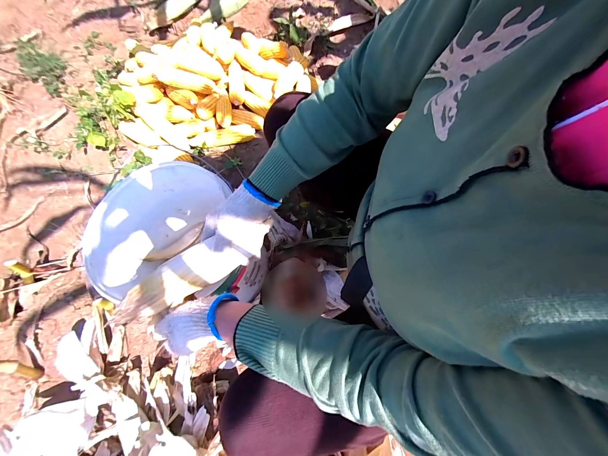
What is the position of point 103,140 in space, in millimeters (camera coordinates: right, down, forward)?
(-681, -298, 885)

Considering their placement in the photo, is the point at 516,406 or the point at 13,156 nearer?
the point at 516,406

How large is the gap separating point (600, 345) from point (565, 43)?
16.0 cm

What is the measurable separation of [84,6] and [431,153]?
1.85 metres

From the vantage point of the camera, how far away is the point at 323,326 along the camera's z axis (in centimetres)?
31.2

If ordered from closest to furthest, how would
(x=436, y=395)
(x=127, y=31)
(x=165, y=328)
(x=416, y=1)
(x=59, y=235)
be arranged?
(x=436, y=395)
(x=416, y=1)
(x=165, y=328)
(x=59, y=235)
(x=127, y=31)

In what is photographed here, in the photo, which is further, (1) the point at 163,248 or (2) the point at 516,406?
(1) the point at 163,248

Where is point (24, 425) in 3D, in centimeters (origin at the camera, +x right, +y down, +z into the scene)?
(-65.8, 46.5, 61.5)

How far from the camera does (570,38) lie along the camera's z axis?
145 millimetres

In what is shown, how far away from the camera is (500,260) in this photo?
147mm

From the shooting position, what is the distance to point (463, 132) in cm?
20.3

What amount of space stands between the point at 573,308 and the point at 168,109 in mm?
1075

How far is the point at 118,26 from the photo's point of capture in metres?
1.24

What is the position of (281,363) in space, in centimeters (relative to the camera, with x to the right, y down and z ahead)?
(-2.5, 15.4, 29.5)

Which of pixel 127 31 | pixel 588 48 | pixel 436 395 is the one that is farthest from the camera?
pixel 127 31

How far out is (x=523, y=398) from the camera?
5.60 inches

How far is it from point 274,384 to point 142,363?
60.1 centimetres

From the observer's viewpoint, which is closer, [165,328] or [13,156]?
[165,328]

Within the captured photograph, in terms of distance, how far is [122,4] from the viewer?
3.999 ft

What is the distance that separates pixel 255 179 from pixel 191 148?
63.8cm

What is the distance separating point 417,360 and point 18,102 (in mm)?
1612

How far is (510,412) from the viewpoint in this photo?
5.71 inches

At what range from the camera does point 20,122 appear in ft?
3.36
